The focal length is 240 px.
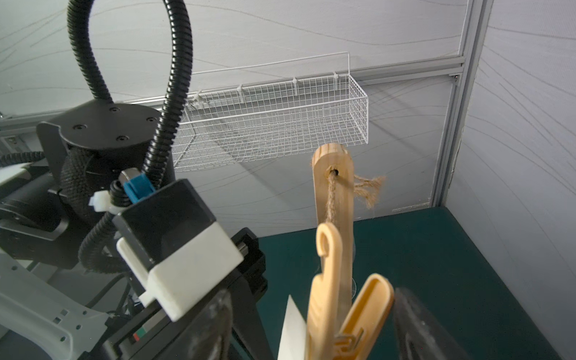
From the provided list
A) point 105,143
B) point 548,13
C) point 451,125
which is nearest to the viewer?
point 105,143

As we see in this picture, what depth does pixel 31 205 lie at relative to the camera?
0.677ft

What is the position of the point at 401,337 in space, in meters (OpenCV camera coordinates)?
(0.041, 0.052, 0.086)

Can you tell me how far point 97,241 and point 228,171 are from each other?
1.586ft

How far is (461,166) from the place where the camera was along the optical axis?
0.588 m

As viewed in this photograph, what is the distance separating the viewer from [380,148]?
602 mm

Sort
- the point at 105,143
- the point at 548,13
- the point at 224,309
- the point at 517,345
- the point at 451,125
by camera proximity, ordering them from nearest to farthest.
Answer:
the point at 224,309, the point at 105,143, the point at 548,13, the point at 517,345, the point at 451,125

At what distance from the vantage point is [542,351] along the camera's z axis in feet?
1.358

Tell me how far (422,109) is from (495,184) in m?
0.215

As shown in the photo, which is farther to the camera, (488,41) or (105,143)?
(488,41)

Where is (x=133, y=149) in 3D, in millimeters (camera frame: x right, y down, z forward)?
(-96, -18, 161)

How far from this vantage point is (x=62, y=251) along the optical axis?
210 mm

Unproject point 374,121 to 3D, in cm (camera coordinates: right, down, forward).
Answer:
(21.1, -13.3, 56.4)

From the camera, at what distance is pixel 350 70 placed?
0.497m

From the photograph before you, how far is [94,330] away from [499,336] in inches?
27.90

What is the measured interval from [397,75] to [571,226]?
14.97 inches

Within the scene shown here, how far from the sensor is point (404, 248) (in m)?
0.625

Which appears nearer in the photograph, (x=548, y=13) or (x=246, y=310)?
(x=246, y=310)

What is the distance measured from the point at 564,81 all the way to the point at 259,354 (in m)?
0.511

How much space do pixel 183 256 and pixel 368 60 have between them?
0.512 metres

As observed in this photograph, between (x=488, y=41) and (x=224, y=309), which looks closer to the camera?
(x=224, y=309)

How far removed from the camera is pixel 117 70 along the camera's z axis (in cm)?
49.8

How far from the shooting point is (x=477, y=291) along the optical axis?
1.678 ft
